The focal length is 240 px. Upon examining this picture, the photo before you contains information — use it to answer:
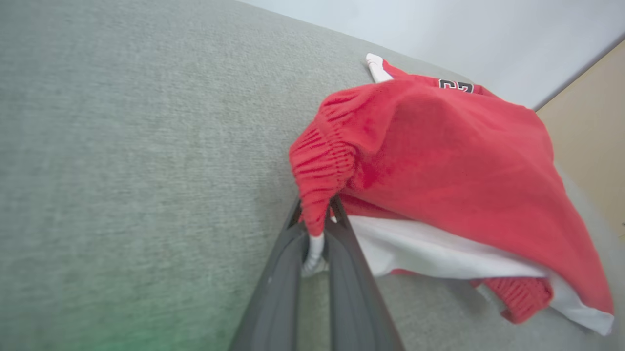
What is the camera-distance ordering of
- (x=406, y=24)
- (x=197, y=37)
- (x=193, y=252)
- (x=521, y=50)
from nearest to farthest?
(x=193, y=252) → (x=197, y=37) → (x=406, y=24) → (x=521, y=50)

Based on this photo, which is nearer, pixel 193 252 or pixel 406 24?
pixel 193 252

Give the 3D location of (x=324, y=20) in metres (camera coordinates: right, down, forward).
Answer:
(0.021, -0.344, 0.480)

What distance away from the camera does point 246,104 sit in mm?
136

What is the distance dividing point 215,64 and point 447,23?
0.65 m

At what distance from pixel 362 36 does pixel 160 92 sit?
54.2 cm

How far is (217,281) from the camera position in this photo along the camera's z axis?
0.08 metres

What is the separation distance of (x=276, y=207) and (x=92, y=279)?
6.7 centimetres

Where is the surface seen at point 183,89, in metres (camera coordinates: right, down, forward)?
(-0.069, -0.051, 0.123)

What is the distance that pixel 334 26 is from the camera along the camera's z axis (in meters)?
0.49

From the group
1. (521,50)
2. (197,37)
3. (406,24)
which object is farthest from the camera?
(521,50)

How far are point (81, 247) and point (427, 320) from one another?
14.4 cm

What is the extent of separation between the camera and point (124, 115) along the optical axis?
10.1 cm

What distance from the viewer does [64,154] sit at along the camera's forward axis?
0.08 meters

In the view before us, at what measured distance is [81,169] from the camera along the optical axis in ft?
0.27

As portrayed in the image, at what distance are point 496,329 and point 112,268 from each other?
184 millimetres

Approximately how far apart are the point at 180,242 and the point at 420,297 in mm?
112

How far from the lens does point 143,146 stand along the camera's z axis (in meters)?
0.10

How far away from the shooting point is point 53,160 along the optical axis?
0.08 metres

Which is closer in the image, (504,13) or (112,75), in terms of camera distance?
(112,75)

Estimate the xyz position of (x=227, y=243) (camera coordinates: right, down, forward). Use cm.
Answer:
(-3.4, 2.2, 9.2)

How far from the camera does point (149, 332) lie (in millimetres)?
69

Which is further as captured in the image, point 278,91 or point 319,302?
point 278,91
